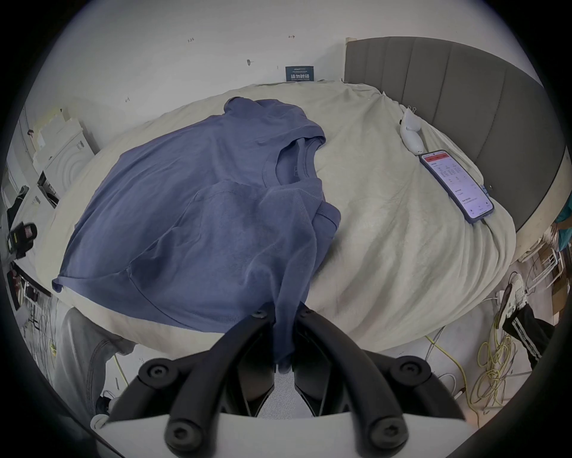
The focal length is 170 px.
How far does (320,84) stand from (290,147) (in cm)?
38.0

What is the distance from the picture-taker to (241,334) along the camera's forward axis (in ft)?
0.218

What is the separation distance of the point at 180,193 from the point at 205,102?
0.437 meters

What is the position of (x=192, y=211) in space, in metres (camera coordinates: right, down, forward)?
(-0.103, -0.019, 0.168)

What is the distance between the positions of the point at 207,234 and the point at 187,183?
0.088 meters

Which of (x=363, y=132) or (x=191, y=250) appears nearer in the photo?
(x=191, y=250)

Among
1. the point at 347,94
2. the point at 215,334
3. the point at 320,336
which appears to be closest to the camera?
the point at 320,336

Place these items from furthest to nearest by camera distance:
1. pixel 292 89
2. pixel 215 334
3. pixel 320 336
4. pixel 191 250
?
pixel 292 89, pixel 191 250, pixel 215 334, pixel 320 336

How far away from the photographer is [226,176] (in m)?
0.187

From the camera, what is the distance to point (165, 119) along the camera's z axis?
39.9cm

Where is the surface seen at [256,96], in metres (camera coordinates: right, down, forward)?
(-0.077, -0.340, 0.342)

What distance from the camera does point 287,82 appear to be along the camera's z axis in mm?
471

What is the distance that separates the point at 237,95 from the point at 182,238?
0.461 metres

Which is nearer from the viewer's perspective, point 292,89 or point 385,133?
point 385,133

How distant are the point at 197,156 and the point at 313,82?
48.5cm

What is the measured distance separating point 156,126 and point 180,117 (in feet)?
0.337

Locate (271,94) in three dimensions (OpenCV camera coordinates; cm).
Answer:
(-3.8, -33.6, 33.5)

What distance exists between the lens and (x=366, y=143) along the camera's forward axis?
0.614 ft

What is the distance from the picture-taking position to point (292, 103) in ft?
0.902

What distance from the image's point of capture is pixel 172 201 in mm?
179

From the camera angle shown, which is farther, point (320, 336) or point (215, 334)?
point (215, 334)

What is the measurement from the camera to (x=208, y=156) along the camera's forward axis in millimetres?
205

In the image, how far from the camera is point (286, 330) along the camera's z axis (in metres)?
0.086
